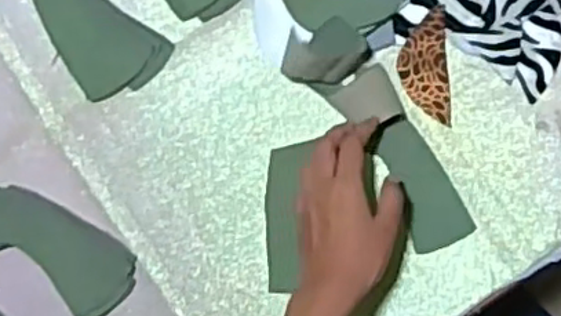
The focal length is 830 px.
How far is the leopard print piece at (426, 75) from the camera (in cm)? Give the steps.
Edge pixels: (434, 8), (443, 125)
Actual span: about 9.6 cm
Span in pixels = sqrt((443 - 434)^2 + (125 - 8)^2) = 117 px
Depth = focal length * actual span / span in pixels = 830 * 9.6 / 117 = 68.1 cm
